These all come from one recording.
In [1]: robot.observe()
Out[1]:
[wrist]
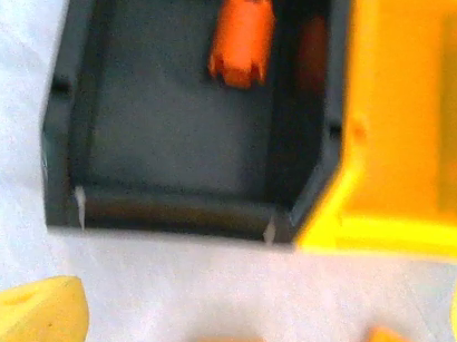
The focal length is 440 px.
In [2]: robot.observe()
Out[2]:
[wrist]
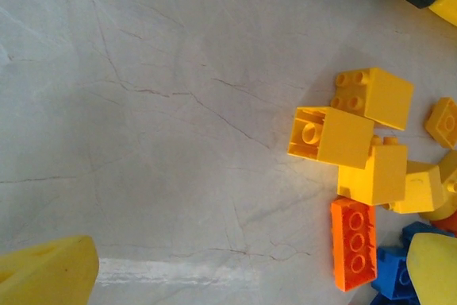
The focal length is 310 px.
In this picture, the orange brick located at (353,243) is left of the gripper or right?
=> right
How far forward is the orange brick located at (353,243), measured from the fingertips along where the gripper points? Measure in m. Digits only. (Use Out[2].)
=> 0.097
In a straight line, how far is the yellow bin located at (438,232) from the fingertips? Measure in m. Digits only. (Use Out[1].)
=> 0.176
